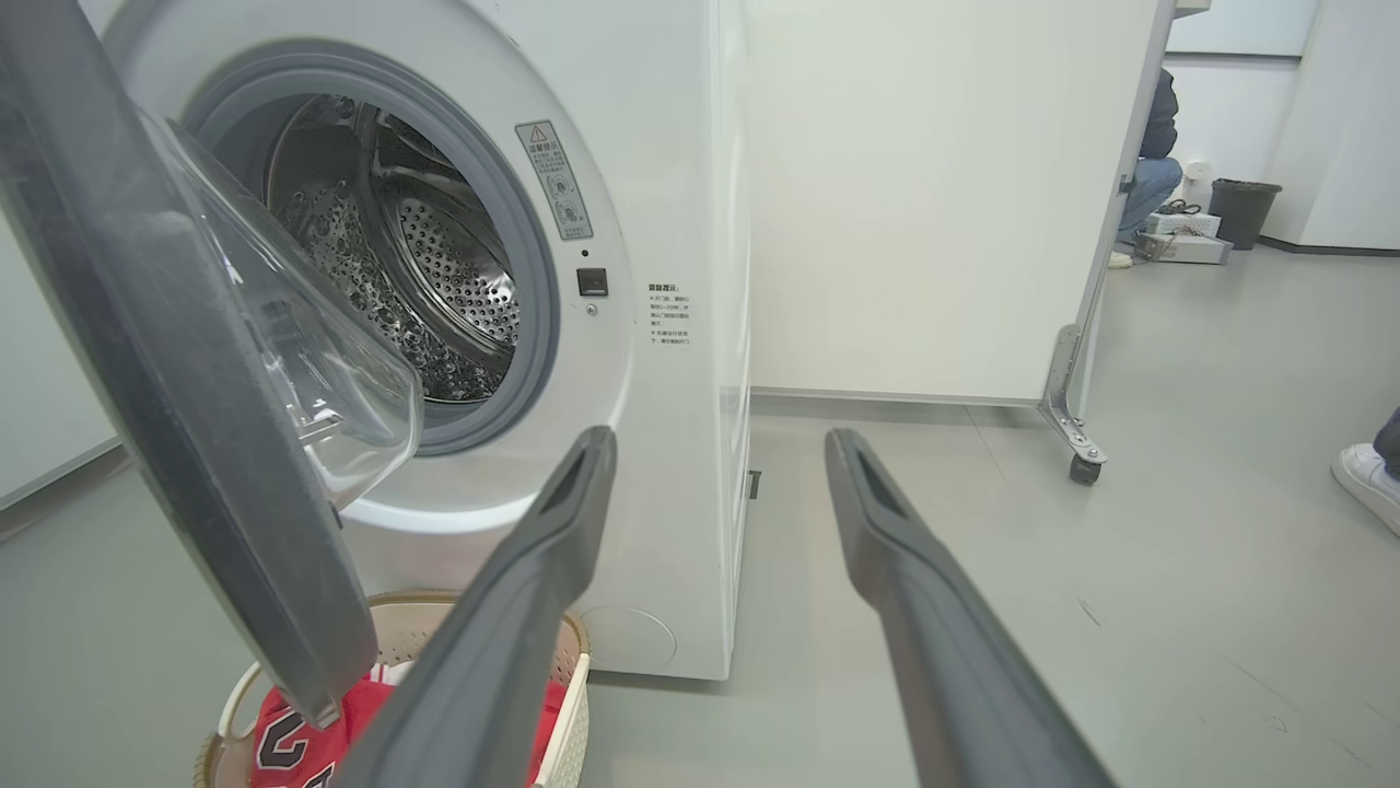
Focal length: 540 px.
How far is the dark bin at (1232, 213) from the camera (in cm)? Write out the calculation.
Physical size ≈ 23.4 cm
Opposite edges: (1208, 210), (1265, 218)
Size in pixels = √((1265 - 1208)² + (218 - 210)²) = 58 px
Depth = focal length × physical size / size in pixels = 540 × 23.4 / 58 = 217.9 cm
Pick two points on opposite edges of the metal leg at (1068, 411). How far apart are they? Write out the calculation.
Physical size ≈ 24.3 cm
Opposite edges: (1056, 346), (1081, 482)
Size in pixels = √((1081 - 1056)² + (482 - 346)²) = 138 px
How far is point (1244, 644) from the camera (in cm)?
57.5
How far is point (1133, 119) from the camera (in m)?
0.750
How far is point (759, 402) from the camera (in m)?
1.131
